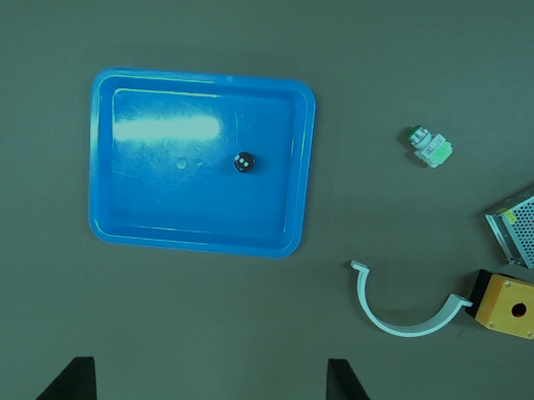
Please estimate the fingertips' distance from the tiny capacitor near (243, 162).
44.5 cm
